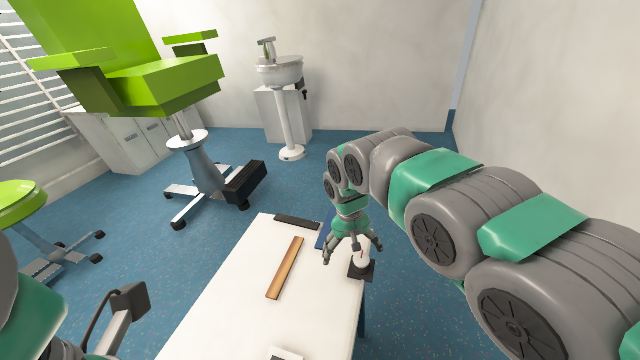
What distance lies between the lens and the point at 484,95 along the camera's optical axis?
1.851 meters

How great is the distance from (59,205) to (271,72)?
2883mm

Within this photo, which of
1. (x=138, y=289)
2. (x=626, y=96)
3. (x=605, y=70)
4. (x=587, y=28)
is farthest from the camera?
(x=587, y=28)

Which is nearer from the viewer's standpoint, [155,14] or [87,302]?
[87,302]

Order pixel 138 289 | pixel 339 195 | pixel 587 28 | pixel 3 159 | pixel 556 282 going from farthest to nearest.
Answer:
1. pixel 3 159
2. pixel 587 28
3. pixel 339 195
4. pixel 138 289
5. pixel 556 282

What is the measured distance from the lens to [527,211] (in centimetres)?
16.8

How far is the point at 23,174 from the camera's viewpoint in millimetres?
2522

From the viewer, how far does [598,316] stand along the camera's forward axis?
4.71 inches

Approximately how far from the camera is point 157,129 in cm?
309.7

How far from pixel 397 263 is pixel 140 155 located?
327.5 centimetres

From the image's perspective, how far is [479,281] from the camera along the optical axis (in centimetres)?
16.8

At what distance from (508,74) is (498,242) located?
183.7 centimetres

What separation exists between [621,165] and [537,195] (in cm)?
84.7

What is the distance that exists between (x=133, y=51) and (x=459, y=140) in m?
3.150

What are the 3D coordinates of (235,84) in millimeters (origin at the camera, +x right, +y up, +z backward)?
(-1256, 1419, -3376)

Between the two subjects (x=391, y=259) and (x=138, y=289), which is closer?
(x=138, y=289)

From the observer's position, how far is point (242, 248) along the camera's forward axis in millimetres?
767

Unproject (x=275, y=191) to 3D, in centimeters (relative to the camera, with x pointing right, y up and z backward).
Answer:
(-45.5, -11.8, -232.3)

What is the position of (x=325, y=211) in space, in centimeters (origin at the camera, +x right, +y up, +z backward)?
(4.9, -27.8, -200.4)

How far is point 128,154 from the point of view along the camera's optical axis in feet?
9.160

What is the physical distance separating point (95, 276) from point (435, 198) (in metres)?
2.506

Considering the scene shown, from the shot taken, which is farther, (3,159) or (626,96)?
(3,159)

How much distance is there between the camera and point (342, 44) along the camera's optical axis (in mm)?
2631
